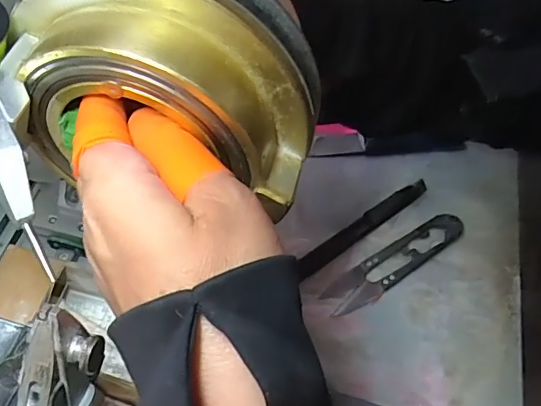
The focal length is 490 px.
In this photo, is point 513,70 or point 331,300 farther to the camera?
point 331,300

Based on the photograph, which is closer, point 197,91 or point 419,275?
point 197,91

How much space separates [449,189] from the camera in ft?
1.155

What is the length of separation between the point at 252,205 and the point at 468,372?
20.3 cm

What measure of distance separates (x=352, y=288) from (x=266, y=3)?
0.640 feet

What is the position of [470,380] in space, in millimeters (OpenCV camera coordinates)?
(107, 95, 282)

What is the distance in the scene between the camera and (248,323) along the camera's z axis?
12.0 centimetres

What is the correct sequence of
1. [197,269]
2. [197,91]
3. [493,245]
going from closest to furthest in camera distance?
[197,269] → [197,91] → [493,245]

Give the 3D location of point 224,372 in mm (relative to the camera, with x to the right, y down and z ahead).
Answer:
(-11, 42, 121)

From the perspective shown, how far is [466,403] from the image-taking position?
10.86 inches

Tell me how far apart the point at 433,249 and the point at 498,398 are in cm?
8.7

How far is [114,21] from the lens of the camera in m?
0.151

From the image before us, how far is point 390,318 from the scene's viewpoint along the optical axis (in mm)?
300

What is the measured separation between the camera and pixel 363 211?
13.40 inches

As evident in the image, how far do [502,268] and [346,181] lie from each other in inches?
4.30

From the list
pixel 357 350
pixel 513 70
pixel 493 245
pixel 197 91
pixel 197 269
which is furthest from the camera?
pixel 493 245

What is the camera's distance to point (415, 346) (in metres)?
0.292

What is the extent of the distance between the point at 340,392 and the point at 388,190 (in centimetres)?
14.1

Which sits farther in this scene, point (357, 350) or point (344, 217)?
point (344, 217)

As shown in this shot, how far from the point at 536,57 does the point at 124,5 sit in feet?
0.596

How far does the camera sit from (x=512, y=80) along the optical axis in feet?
0.719

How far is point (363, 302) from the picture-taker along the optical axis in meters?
0.305

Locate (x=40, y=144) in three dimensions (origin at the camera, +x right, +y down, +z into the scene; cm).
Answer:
(-9.2, -2.3, 18.8)
